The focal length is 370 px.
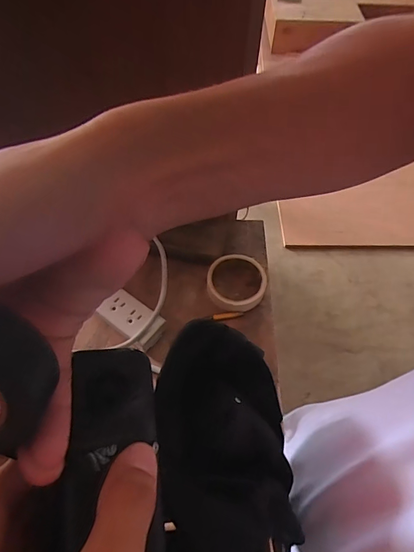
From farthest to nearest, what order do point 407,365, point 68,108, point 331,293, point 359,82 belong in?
point 331,293, point 407,365, point 68,108, point 359,82

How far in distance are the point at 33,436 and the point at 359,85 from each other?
241mm

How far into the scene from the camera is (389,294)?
62.87 inches

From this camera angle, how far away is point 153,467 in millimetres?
172

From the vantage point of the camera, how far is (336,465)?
30.7 cm

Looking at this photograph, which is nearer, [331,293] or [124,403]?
[124,403]

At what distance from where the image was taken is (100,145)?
0.143 metres

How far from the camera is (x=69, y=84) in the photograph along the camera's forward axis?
2.029 ft

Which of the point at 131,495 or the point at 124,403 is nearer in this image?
the point at 131,495

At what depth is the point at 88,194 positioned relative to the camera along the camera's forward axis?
0.146 meters

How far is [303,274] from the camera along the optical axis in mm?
1637

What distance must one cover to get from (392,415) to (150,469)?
0.195 metres

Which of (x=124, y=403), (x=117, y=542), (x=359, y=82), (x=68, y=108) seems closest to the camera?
(x=117, y=542)

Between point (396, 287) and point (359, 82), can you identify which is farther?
point (396, 287)

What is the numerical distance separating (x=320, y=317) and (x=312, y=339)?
0.114 metres

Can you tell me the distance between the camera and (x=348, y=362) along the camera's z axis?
1434mm

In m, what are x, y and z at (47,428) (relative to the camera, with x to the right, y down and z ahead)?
(-0.065, 0.063, 0.153)

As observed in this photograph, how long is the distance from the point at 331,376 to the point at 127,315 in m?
1.089

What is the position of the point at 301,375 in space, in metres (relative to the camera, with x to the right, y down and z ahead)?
(0.349, 0.368, 1.380)

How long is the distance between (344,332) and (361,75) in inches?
55.62

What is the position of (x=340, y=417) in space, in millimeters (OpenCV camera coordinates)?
(125, 132, 349)

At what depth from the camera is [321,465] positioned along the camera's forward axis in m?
0.332

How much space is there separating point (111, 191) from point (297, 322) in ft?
4.635
